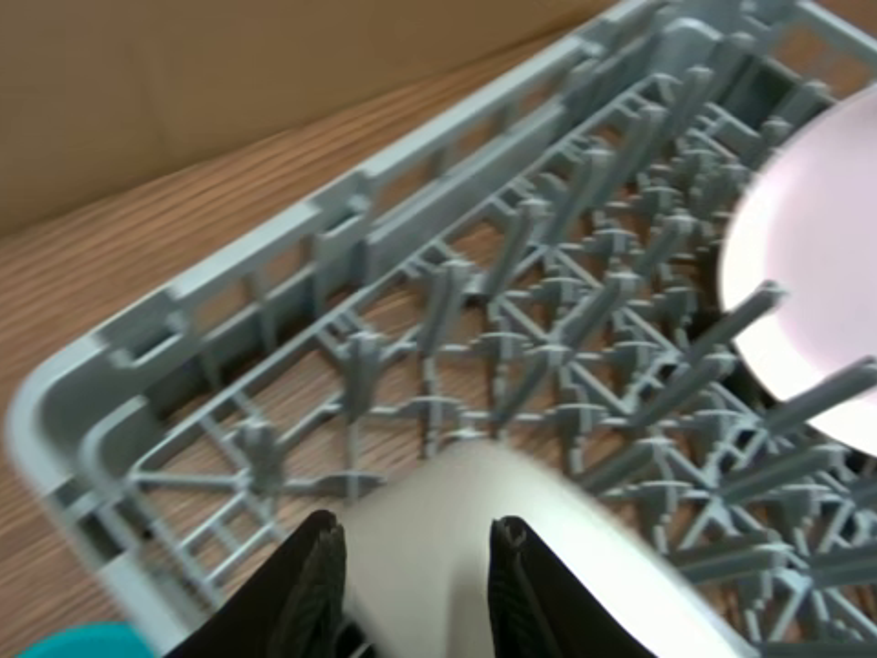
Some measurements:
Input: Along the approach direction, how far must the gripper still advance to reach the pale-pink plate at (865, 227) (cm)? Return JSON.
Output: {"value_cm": 19.6}
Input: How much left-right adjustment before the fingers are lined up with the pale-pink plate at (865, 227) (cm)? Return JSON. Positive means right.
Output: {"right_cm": 20.7}
